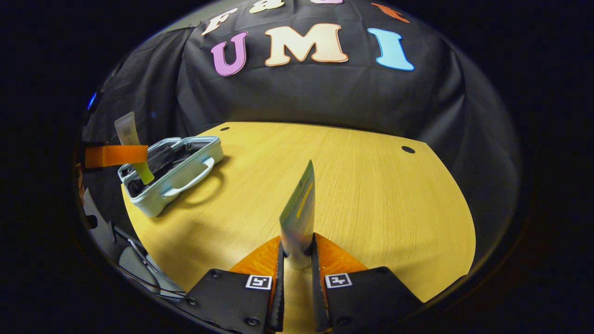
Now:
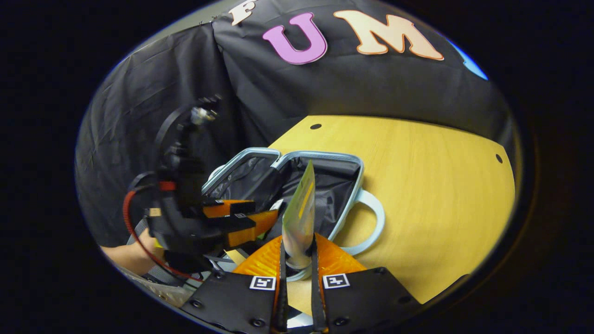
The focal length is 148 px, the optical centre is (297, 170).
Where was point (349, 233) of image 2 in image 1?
[193, 192]
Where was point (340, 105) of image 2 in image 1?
[247, 111]
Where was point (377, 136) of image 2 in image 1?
[261, 134]
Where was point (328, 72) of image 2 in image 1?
[241, 83]
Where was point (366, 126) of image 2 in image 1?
[259, 128]
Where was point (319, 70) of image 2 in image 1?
[236, 81]
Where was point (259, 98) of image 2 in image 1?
[193, 103]
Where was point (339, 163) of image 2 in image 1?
[206, 145]
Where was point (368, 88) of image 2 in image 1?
[268, 96]
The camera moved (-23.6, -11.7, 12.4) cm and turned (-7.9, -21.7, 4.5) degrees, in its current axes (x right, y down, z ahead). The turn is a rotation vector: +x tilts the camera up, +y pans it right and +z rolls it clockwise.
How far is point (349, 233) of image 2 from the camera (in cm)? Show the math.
Match in image 1: (193, 192)
Lens distortion: too large to triangulate
Depth ≈ 26.8 cm
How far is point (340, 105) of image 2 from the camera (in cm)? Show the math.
Match in image 1: (247, 111)
Lens distortion: too large to triangulate
Depth ≈ 61.1 cm
